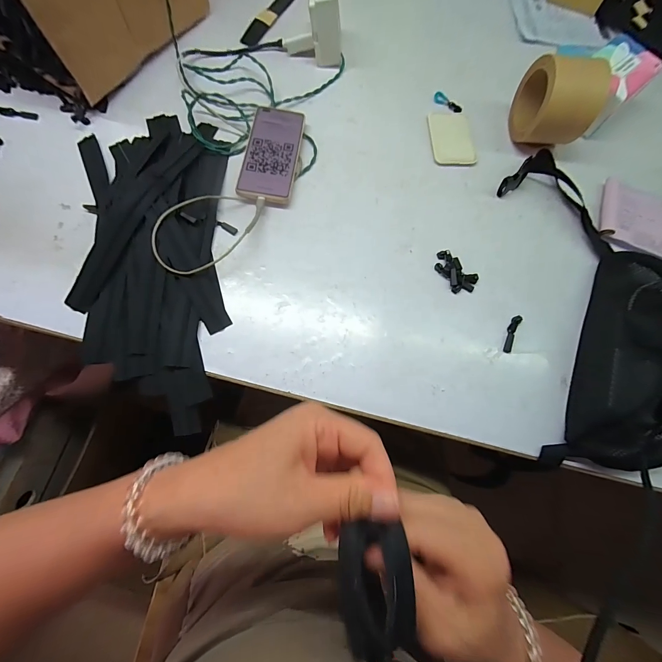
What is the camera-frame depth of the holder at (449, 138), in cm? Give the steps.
Opposite edges: (451, 112), (451, 165)
Actual size across the view ≈ 8.6 cm
Apparent size = 165 - 112 = 53 px
Focal length ≈ 310 px
Depth = focal length × actual size / apparent size = 310 × 8.6 / 53 = 50.3 cm
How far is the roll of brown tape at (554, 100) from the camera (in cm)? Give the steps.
Opposite edges: (512, 99), (609, 98)
Actual size across the view ≈ 14.4 cm
Apparent size = √((609 - 512)² + (99 - 98)²) = 97 px
Depth = focal length × actual size / apparent size = 310 × 14.4 / 97 = 46.0 cm
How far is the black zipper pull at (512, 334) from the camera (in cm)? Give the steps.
Opposite edges: (518, 315), (505, 353)
Actual size across the view ≈ 5.3 cm
Apparent size = √((518 - 505)² + (353 - 315)²) = 40 px
Depth = focal length × actual size / apparent size = 310 × 5.3 / 40 = 41.1 cm
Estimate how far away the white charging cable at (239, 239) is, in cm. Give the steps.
Opposite edges: (151, 252), (265, 202)
Actual size across the view ≈ 16.7 cm
Apparent size = √((265 - 151)² + (252 - 202)²) = 124 px
Depth = focal length × actual size / apparent size = 310 × 16.7 / 124 = 41.8 cm
